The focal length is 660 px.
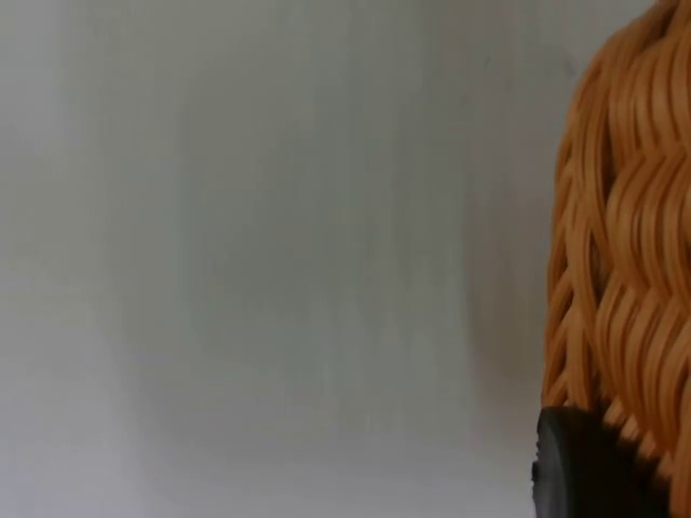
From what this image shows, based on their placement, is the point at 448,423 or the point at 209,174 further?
the point at 448,423

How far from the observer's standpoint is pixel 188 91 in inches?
7.36

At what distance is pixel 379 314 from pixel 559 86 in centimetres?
10.5

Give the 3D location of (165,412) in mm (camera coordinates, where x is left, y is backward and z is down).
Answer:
(53, -191, 41)

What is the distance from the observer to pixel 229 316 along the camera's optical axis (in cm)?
19.6

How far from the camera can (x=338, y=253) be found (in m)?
0.21

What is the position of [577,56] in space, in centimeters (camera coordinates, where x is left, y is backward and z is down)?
(-8.1, -23.8, -7.6)

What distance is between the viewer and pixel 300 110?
7.89 inches

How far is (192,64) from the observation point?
187mm

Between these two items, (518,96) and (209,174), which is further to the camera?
(518,96)

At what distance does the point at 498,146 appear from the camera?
22.9 centimetres

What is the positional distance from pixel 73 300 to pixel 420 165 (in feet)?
0.37

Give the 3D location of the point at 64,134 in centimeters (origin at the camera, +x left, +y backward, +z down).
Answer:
(7.5, -17.5, -3.6)

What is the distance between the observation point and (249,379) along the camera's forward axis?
20.1 cm

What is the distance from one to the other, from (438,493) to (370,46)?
15.2cm

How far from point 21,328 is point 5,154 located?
0.147 ft

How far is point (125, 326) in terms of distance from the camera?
0.606ft

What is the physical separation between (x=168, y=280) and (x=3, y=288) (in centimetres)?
4.1

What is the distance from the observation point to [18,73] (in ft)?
0.56

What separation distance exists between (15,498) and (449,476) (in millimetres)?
136
